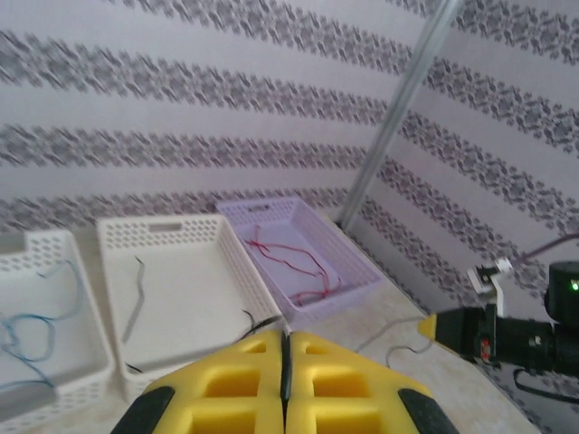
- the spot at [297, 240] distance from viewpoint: 93 cm
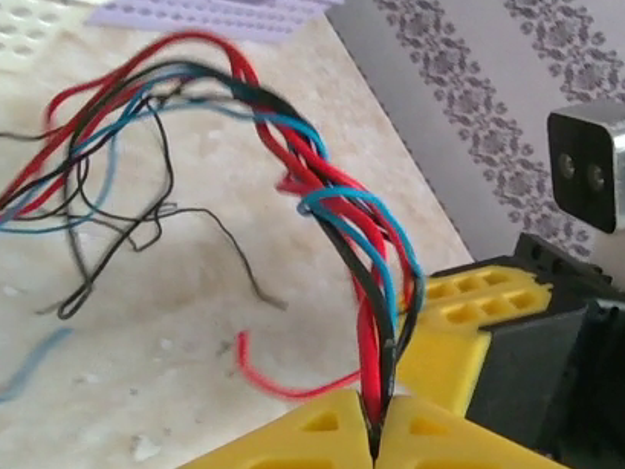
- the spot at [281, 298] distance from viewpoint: 42 cm
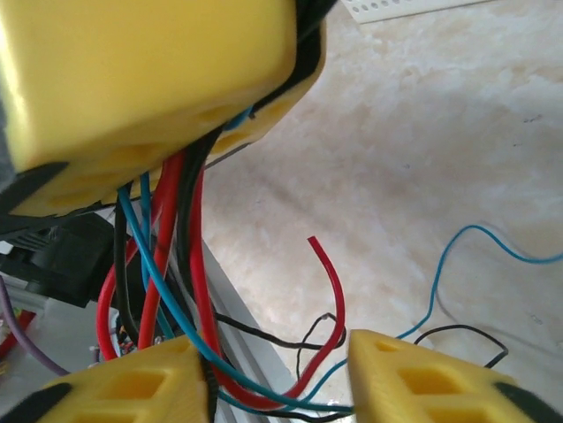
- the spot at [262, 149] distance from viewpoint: 42 cm
